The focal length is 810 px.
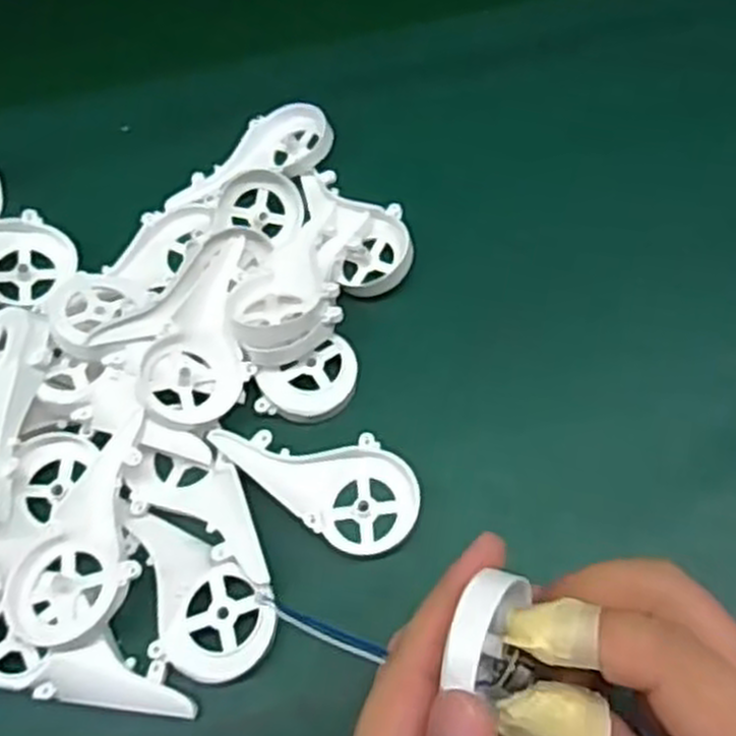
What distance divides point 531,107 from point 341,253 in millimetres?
153

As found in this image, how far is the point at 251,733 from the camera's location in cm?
34.7

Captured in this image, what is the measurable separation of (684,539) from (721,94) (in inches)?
10.55

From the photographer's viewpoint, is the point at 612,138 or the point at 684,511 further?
the point at 612,138

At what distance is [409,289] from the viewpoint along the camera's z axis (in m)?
0.405

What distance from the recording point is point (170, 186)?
445 millimetres

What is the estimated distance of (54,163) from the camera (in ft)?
1.514

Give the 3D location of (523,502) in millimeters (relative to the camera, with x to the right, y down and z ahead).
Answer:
(71, 60, 370)

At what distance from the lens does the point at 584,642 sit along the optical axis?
231 mm

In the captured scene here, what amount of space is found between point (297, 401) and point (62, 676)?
140 mm

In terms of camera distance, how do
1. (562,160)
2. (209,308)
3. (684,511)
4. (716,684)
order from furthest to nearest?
(562,160), (209,308), (684,511), (716,684)

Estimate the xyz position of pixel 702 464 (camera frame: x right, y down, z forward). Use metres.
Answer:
(0.154, 0.044, 0.363)

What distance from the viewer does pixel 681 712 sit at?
22.0cm

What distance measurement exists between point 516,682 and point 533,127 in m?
0.311

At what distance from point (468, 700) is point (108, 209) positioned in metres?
0.323

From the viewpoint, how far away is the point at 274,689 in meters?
0.352

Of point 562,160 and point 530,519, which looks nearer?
point 530,519

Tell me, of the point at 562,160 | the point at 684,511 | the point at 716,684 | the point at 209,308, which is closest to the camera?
the point at 716,684

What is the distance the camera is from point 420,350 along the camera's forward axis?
0.397 m

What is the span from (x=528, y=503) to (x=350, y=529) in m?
0.080

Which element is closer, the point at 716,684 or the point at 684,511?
the point at 716,684

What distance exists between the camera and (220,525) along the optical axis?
1.189ft

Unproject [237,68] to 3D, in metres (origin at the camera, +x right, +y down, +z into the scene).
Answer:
(-0.080, -0.186, 0.490)
